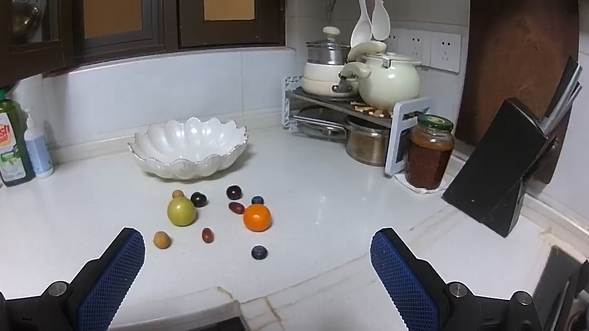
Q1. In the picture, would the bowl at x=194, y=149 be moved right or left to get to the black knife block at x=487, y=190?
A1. Right.

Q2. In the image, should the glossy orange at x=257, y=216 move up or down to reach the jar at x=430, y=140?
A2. Up.

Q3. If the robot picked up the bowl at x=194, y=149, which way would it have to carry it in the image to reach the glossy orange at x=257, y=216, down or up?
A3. Down.

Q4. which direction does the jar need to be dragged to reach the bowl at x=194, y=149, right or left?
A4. Left.

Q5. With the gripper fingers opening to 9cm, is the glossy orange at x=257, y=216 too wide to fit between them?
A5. Nope.

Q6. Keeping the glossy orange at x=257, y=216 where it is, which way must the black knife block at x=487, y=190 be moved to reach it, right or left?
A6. Left.

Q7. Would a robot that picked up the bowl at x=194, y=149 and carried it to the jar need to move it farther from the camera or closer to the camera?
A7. Closer.

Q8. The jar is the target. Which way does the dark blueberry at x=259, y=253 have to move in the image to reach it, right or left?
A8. Right.

